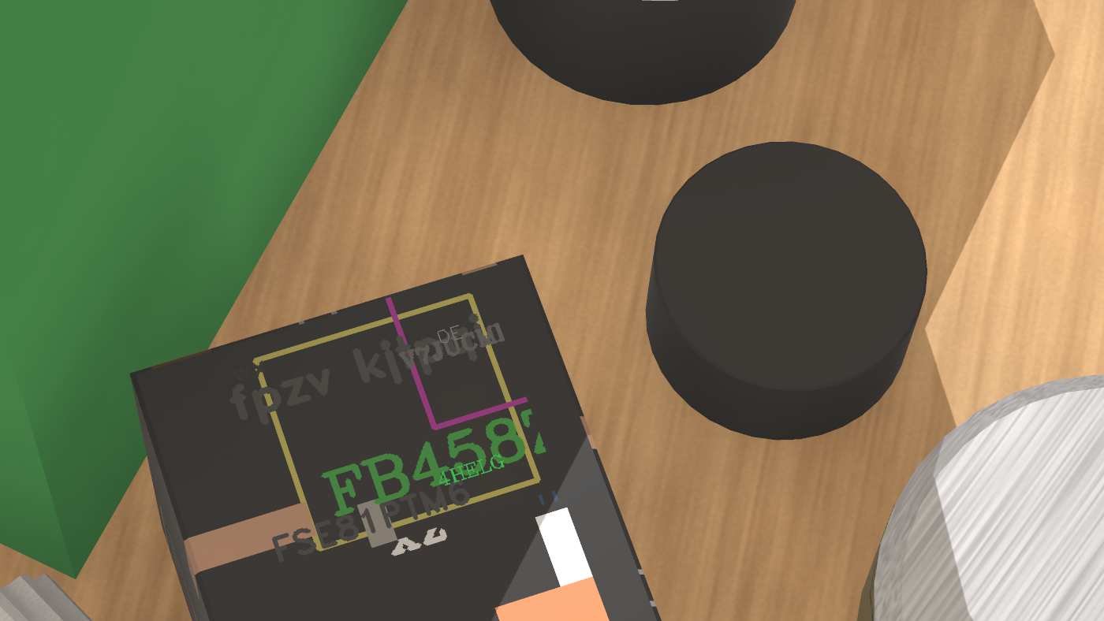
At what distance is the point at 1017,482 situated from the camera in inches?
21.71

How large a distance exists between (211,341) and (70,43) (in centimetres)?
15.1

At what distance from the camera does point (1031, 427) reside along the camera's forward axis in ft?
1.822

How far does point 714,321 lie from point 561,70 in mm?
67

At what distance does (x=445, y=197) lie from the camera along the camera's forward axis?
1.993ft

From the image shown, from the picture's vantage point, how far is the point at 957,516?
54.9 cm

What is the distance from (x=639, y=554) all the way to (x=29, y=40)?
187 mm

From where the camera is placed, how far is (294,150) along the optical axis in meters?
0.591

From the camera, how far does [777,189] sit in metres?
0.584

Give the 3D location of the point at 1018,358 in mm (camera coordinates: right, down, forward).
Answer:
(84, 9, 599)

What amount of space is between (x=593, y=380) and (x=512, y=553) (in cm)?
9.3

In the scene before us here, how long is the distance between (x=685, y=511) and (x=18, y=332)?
5.79 inches

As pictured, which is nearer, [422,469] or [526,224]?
[422,469]

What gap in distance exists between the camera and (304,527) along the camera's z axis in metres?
0.506

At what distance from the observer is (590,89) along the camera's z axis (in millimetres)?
615

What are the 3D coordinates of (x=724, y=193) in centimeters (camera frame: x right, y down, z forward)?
(3.0, -2.1, 58.3)

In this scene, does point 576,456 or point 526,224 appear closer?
point 576,456

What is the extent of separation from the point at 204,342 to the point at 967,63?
15.3cm

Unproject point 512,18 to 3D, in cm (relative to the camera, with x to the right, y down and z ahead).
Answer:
(-0.7, -5.4, 61.3)

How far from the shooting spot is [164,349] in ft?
1.855
